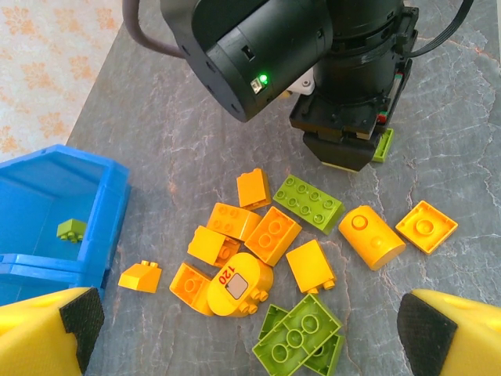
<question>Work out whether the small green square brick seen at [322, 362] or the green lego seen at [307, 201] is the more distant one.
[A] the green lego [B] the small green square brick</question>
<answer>A</answer>
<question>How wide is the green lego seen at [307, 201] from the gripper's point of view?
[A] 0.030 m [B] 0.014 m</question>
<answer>A</answer>
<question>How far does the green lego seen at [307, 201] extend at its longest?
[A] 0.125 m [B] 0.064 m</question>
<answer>B</answer>
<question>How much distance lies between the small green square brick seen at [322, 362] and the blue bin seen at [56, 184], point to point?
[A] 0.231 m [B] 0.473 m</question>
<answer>B</answer>
